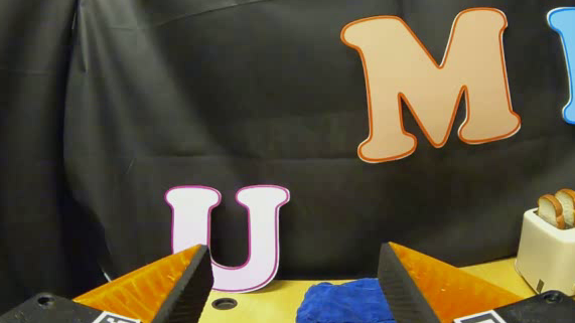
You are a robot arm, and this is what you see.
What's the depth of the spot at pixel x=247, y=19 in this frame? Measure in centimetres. Approximately 60.0 cm.
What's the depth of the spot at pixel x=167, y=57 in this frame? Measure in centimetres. Approximately 65.0 cm.
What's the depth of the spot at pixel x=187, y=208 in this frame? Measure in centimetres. Approximately 67.5 cm.
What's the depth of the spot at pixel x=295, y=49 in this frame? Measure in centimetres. Approximately 59.2 cm.
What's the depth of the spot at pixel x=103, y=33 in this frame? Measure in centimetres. Approximately 67.5 cm.
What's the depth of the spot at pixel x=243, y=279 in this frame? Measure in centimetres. Approximately 62.6 cm.
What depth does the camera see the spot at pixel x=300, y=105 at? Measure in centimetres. Around 61.5 cm.
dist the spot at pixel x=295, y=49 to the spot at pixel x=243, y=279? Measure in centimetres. Roughly 53.8 cm in a straight line.
